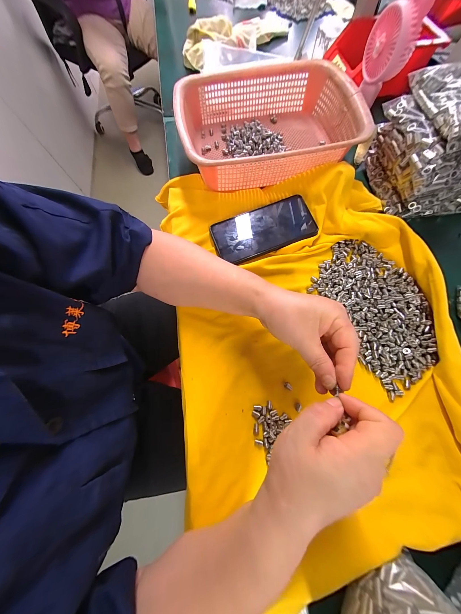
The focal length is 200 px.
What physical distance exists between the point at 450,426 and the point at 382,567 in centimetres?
17.2

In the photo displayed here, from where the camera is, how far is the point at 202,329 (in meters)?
0.280

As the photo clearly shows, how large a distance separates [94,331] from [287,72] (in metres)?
0.535

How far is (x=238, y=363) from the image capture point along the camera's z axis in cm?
26.8

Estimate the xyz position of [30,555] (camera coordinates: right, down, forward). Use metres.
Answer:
(-0.135, 0.168, 0.132)

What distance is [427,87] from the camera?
260 millimetres

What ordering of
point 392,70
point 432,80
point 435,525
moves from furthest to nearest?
point 392,70
point 432,80
point 435,525

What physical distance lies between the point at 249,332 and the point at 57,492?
0.233m

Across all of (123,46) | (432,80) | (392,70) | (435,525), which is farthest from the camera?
(123,46)

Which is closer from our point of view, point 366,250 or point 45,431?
point 45,431

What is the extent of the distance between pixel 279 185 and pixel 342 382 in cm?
32.9

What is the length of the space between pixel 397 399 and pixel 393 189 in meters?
0.329

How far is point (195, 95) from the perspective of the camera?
351mm

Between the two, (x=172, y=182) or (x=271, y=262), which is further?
(x=172, y=182)

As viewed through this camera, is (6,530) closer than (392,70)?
Yes

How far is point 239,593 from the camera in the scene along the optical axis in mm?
140

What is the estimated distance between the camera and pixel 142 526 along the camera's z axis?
345 mm

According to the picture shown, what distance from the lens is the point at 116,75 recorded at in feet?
3.355

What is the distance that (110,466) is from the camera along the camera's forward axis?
0.661 feet

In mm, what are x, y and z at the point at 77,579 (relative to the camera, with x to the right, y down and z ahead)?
(-117, 208, 149)

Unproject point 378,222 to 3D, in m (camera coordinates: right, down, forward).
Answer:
(0.227, -0.130, 0.300)

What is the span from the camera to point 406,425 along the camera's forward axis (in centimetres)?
24.7

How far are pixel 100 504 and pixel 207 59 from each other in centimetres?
81.3
